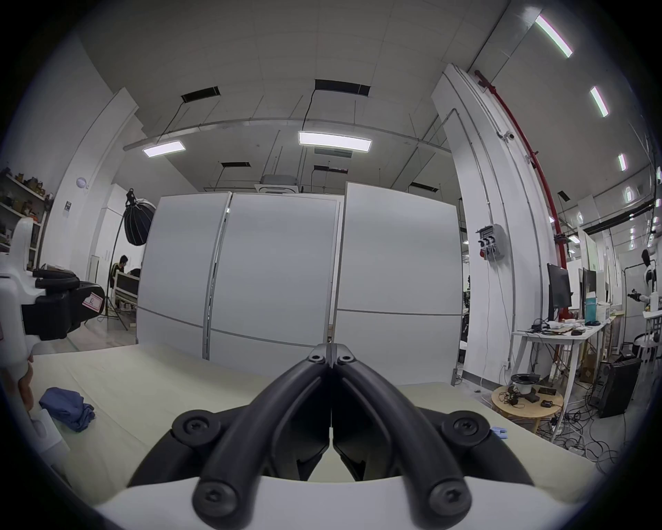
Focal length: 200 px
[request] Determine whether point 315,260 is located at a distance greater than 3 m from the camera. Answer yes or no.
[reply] no
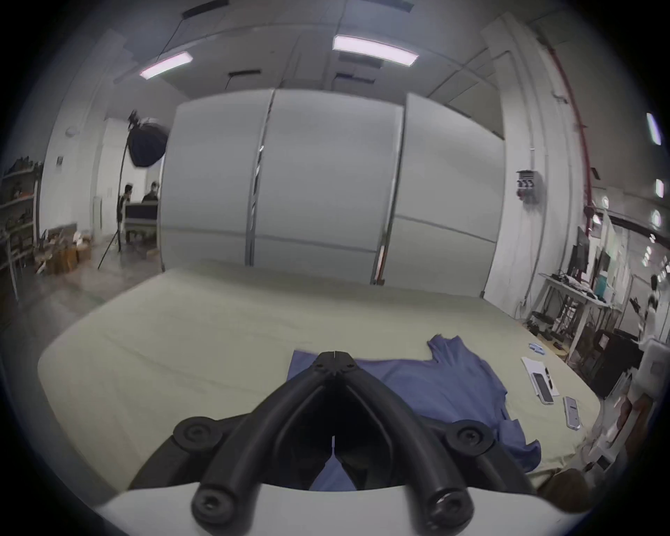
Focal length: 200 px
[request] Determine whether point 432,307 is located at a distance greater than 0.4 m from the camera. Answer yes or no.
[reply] yes
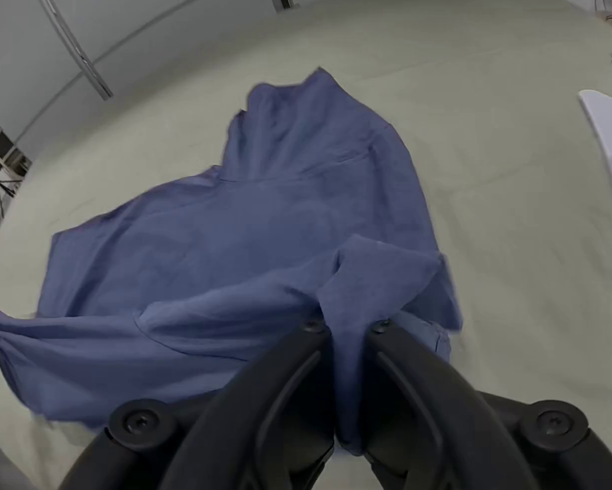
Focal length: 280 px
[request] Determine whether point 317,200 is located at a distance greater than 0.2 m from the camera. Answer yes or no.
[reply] yes
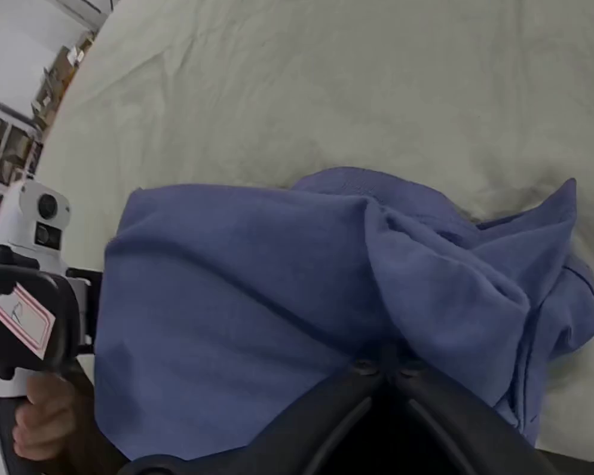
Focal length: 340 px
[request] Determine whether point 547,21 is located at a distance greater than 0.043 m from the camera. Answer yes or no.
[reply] yes
